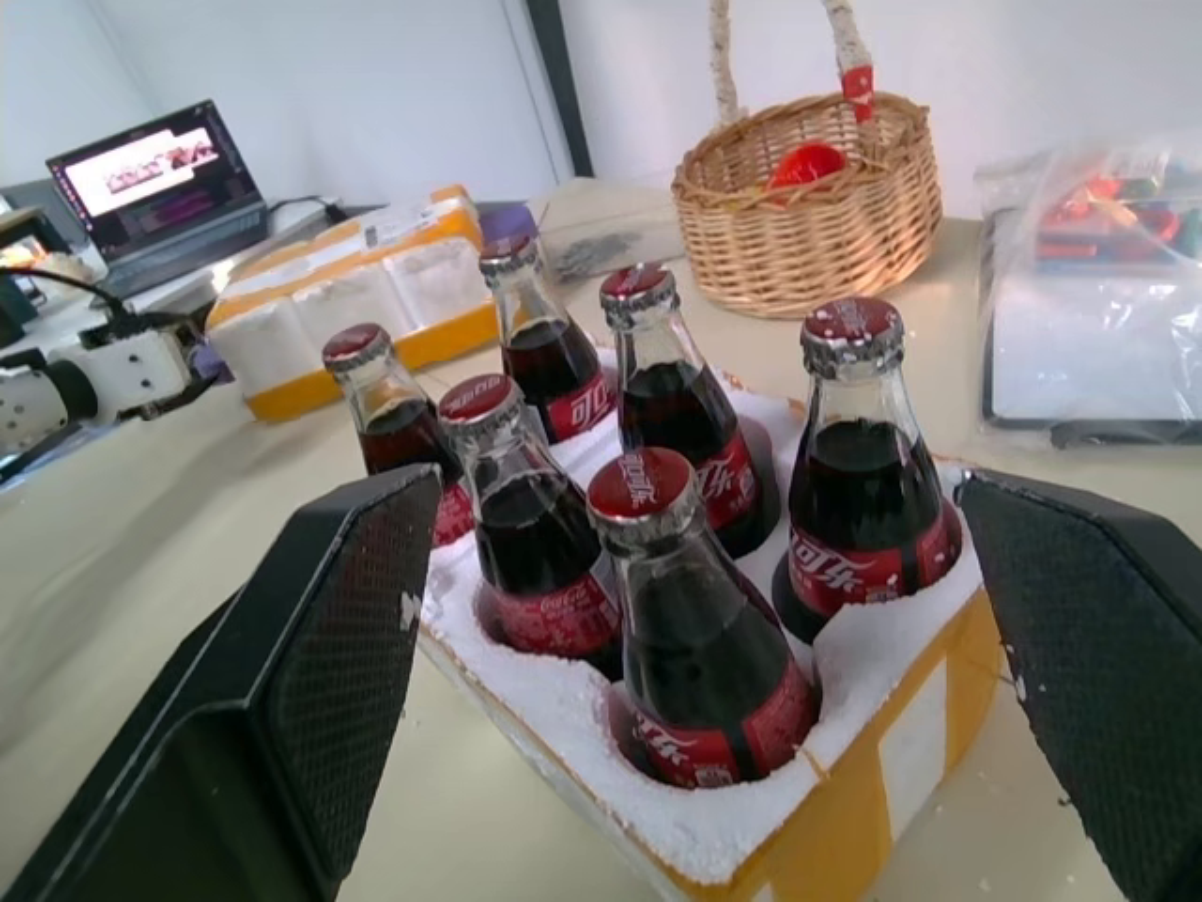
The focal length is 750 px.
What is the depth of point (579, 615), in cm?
24.8
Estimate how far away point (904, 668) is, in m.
0.196
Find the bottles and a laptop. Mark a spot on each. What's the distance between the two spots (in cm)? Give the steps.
Bottles: at (688, 621), depth ≈ 17.5 cm
Laptop: at (160, 168), depth ≈ 148.1 cm
Gap in the image plane ≈ 107.9 cm
Depth gap = 148.1 - 17.5 = 130.6 cm
Distance = √(gap in the image plane² + depth gap²) = √(107.9² + 130.6²) = 169.4 cm
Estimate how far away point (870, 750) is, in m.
0.194
